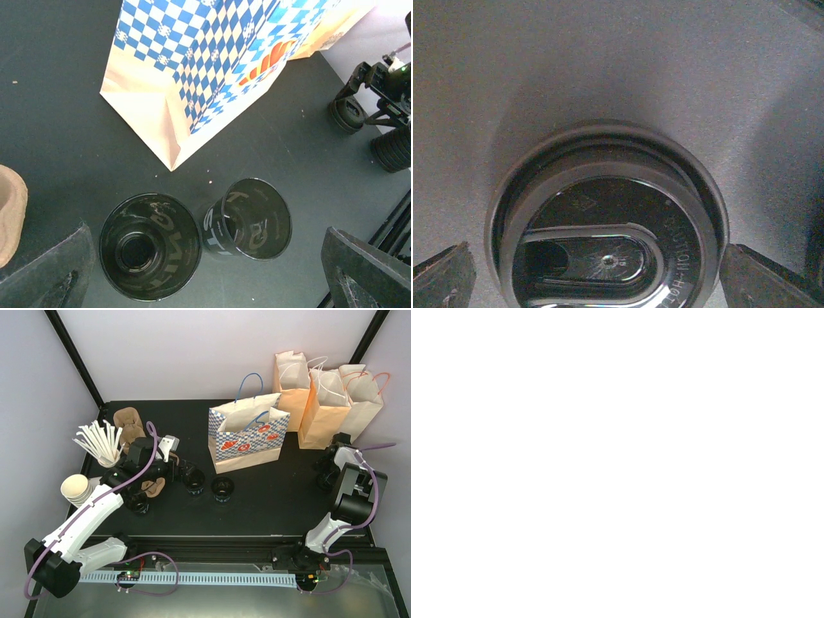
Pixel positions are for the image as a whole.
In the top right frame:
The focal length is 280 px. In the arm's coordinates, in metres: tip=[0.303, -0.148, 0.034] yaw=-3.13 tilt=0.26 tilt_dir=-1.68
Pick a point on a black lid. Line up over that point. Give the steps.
Black lid: at (607, 233)
Spot straight below the gripper: (597, 259)
Offset right in the picture ≈ 0.003 m
Offset up in the picture ≈ 0.013 m
Picture right, in the arm's axes = (cos(yaw), sin(yaw)) = (cos(-3.13), sin(-3.13)) = (-1.000, -0.012)
Picture up, in the arm's axes = (-sin(yaw), cos(yaw)) = (0.012, -1.000)
Move = offset right * picture right + offset up * picture up = 0.003 * (-1.000, -0.012) + 0.013 * (0.012, -1.000) = (-0.003, -0.013) m
New position = tip + move = (0.303, -0.148) + (-0.003, -0.013) = (0.300, -0.161) m
Distance to move = sqrt((-0.003)^2 + (-0.013)^2) = 0.013 m
Lined up already (within 0.02 m)? 0.013 < 0.02, so yes
